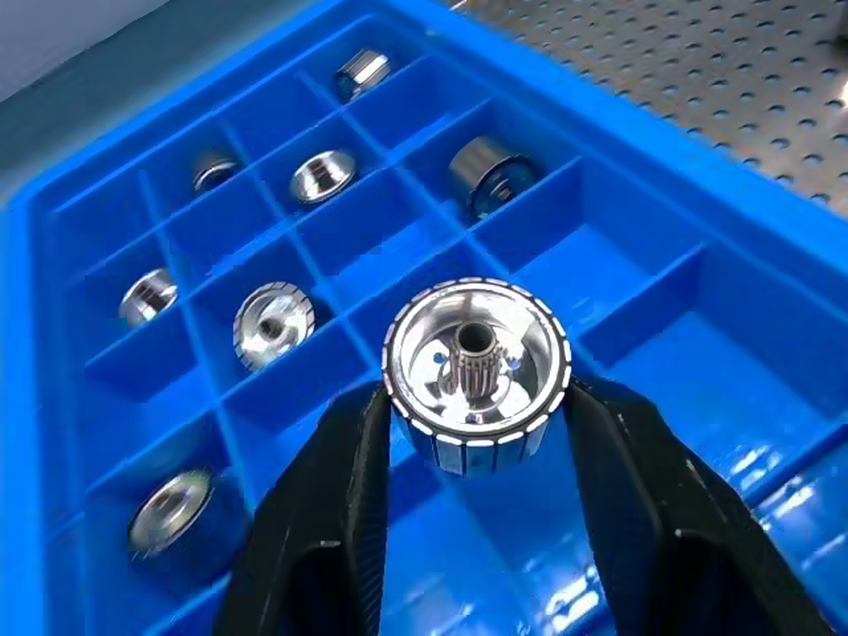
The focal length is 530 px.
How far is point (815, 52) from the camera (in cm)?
23.9
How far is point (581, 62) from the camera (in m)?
0.27
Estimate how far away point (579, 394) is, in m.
0.10
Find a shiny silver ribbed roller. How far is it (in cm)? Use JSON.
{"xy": [475, 351], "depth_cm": 10.4}
